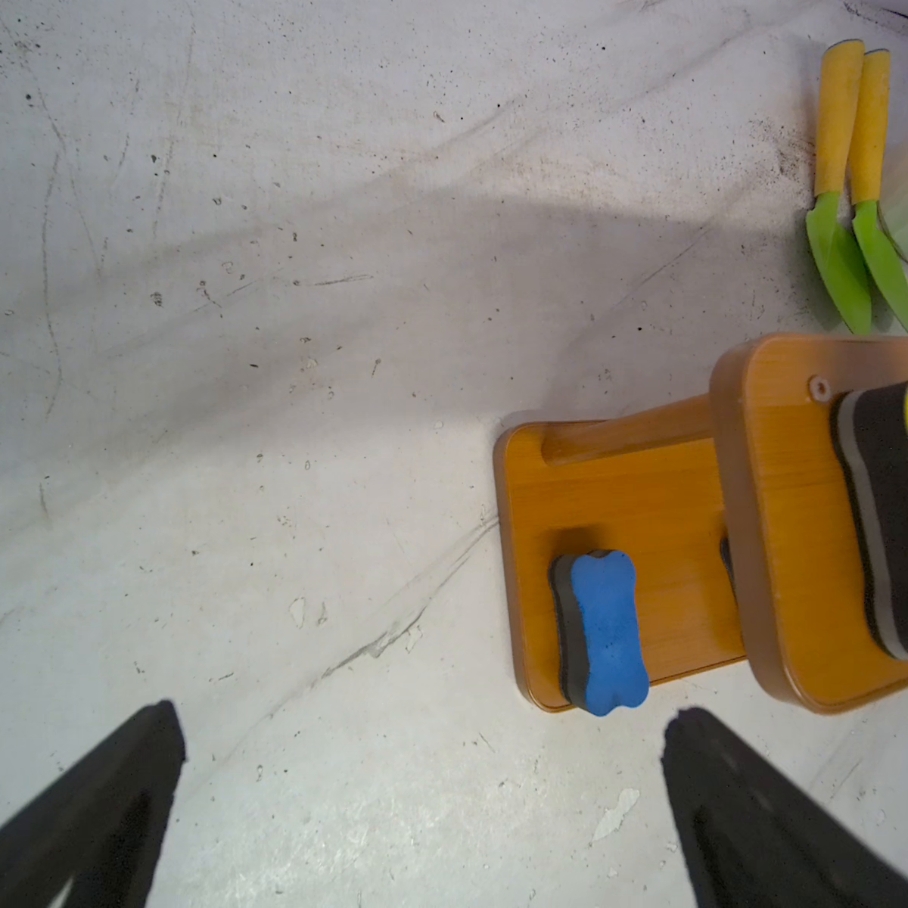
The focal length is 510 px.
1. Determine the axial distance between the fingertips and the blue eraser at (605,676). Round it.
Estimated 11cm.
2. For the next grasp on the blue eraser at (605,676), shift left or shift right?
The answer is right.
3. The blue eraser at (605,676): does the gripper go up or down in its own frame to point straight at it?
Move down.
